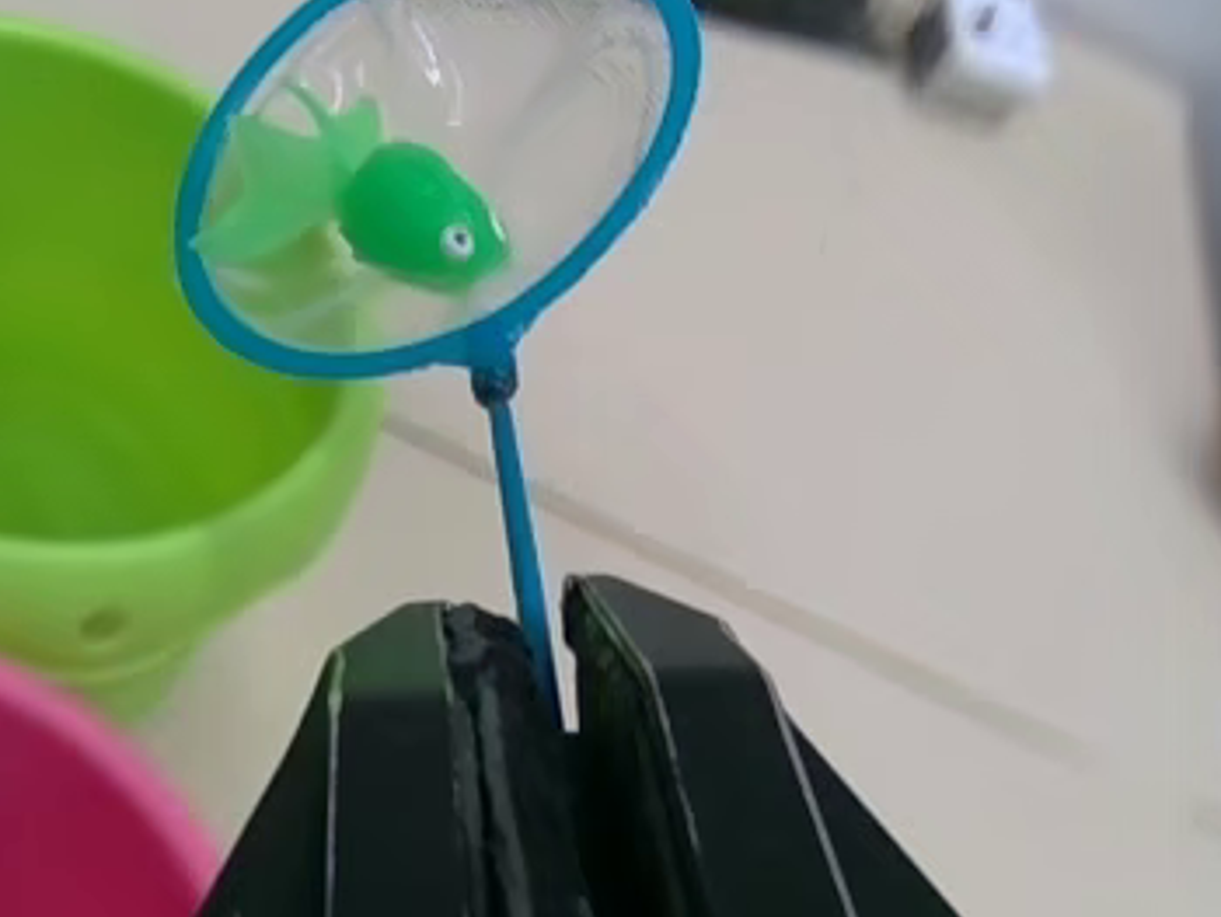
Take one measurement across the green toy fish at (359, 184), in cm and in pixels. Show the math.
Actual span ≈ 2.1 cm
Edges: (352, 247), (370, 99)
Span in the image = √((370 − 352)² + (247 − 99)²) = 149 px
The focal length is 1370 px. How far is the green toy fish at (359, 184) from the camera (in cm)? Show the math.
Depth = focal length × actual span / span in the image = 1370 × 2.1 / 149 = 19.3 cm
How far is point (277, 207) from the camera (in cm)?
19.8
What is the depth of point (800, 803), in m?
0.067
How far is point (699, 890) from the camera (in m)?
0.062
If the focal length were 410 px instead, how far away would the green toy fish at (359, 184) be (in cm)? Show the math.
Depth = focal length × actual span / span in the image = 410 × 2.1 / 149 = 5.8 cm
